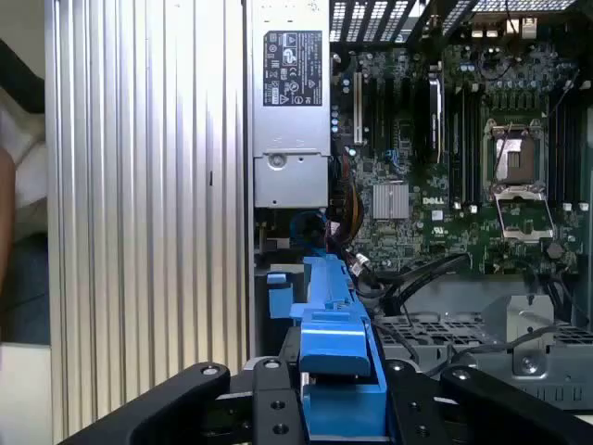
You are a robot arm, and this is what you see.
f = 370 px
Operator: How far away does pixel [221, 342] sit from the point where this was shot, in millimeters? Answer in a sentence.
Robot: Looking through the camera, pixel [221, 342] is about 485 millimeters away.
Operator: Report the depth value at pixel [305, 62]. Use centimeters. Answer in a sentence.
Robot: Pixel [305, 62] is at a depth of 30.6 centimeters.
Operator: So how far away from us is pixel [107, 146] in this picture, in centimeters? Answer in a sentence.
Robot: The estimated depth of pixel [107, 146] from the camera is 47.9 centimeters.
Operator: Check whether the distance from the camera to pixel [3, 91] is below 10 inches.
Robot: no
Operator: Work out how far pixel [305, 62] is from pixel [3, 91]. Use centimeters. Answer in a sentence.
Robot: The direct distance between pixel [305, 62] and pixel [3, 91] works out to 68.1 centimeters.
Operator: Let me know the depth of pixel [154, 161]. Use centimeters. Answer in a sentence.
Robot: Looking through the camera, pixel [154, 161] is about 47.8 centimeters away.
